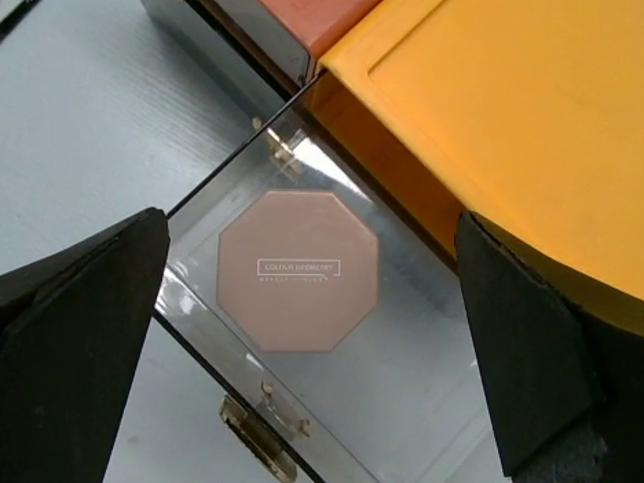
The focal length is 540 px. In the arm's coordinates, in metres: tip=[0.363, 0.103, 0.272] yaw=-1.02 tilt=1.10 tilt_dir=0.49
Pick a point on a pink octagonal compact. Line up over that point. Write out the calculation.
Pink octagonal compact: at (299, 269)
Going straight down, the gripper lands at: (297, 240)
Offset right in the picture ~ 0.001 m
Offset up in the picture ~ -0.011 m
Picture right, in the arm's axes = (cos(yaw), sin(yaw)) = (cos(-1.02), sin(-1.02)) = (0.523, -0.852)
Picture up, in the arm's axes = (-sin(yaw), cos(yaw)) = (0.852, 0.523)
Move = offset right * picture right + offset up * picture up = 0.001 * (0.523, -0.852) + (-0.011) * (0.852, 0.523) = (-0.009, -0.007) m
Target = tip + move = (0.363, 0.103) + (-0.009, -0.007) = (0.354, 0.096) m
Length of the move = sqrt((-0.009)**2 + (-0.007)**2) = 0.011 m
Lined up to begin with (within 0.02 m)? 0.011 < 0.02, so yes
